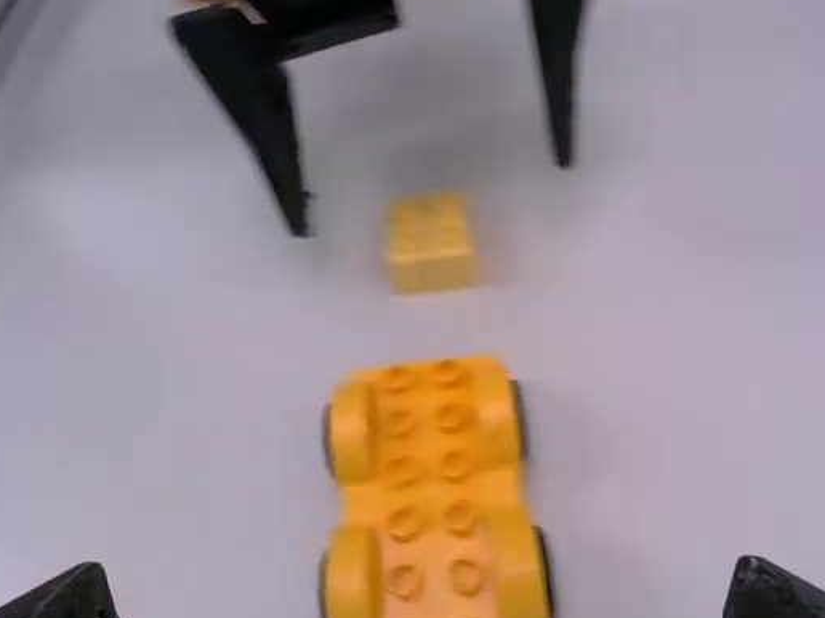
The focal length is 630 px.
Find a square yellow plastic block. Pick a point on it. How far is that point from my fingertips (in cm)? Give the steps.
Where the fingertips would meet: pixel (421, 596), depth ≈ 9.5 cm
Square yellow plastic block: pixel (431, 253), depth ≈ 23.5 cm
Forward = object depth − fingertip depth = 23.5 − 9.5 = 14.0 cm
Right of the fingertips ≈ 0.5 cm
Down from the fingertips ≈ -7.7 cm
Total distance = √(forward² + right² + down²) = √(14.0² + 0.5² + (-7.7)²) = 16.0 cm
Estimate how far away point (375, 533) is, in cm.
17.4
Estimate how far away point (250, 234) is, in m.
0.282
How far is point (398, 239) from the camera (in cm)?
24.1
